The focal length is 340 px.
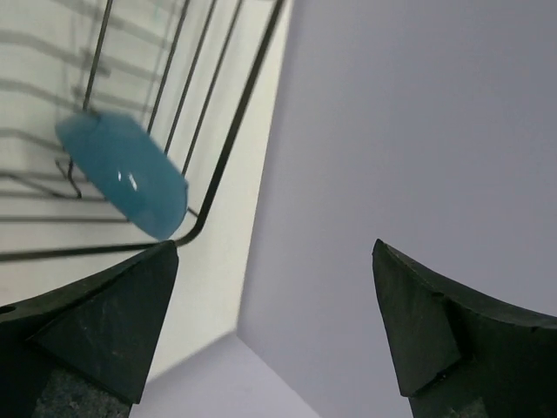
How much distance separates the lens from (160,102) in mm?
340

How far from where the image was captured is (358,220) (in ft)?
1.425

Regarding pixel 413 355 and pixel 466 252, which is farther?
pixel 466 252

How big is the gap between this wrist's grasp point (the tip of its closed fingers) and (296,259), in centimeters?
38.5

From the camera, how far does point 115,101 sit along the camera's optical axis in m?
0.307

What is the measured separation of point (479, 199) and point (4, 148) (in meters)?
0.417

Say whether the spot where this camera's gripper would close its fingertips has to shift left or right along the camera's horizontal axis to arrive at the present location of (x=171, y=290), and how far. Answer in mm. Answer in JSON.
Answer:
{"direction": "left", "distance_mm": 43}

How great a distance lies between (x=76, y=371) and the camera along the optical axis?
8.0 centimetres

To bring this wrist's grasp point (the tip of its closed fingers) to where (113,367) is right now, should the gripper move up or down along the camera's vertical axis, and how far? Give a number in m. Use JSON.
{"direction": "down", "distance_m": 0.027}

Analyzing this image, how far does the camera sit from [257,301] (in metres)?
0.623

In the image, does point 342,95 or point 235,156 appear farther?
point 235,156

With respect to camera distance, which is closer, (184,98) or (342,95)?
(184,98)

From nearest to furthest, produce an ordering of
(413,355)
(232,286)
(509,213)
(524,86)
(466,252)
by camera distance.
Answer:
(413,355) < (524,86) < (509,213) < (466,252) < (232,286)

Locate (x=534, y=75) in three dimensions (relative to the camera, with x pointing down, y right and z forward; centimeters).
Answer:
(-11.0, 20.8, 28.2)

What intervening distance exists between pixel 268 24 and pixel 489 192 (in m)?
0.302

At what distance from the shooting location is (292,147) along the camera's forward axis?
0.485 meters

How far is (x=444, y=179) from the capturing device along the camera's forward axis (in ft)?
1.149

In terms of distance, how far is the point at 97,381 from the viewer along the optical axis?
0.088 meters

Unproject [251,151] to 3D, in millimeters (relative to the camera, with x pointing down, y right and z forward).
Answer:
(-77, -46, 476)

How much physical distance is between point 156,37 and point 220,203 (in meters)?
0.227

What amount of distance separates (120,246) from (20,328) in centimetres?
35.3

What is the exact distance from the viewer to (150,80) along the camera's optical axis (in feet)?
1.058

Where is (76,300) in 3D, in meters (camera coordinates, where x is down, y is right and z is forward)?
(0.023, -0.052, 0.084)

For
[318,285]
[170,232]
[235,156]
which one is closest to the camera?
[170,232]

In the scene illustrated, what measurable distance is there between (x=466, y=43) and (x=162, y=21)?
0.912ft

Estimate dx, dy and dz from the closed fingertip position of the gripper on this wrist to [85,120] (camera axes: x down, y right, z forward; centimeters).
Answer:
(-7.6, -12.7, 7.5)

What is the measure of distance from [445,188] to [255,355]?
0.490m
